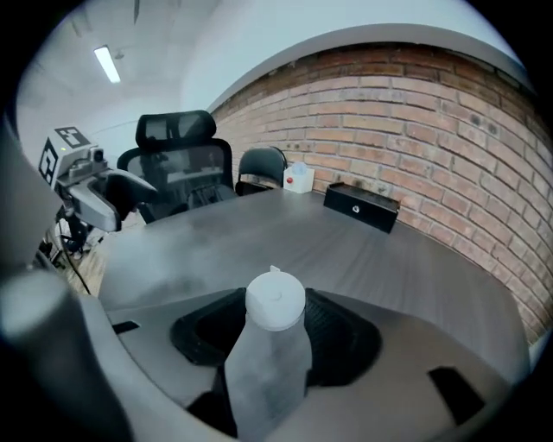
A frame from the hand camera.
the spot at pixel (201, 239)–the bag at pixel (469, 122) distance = Not in frame.
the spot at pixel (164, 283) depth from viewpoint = 7 in.
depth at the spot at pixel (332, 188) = 17 in.
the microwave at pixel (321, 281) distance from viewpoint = Not in this picture.
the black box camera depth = 14 in.
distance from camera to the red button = 23 in.
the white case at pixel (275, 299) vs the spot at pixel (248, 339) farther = The spot at pixel (248, 339).
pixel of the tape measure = No tape measure in this image.
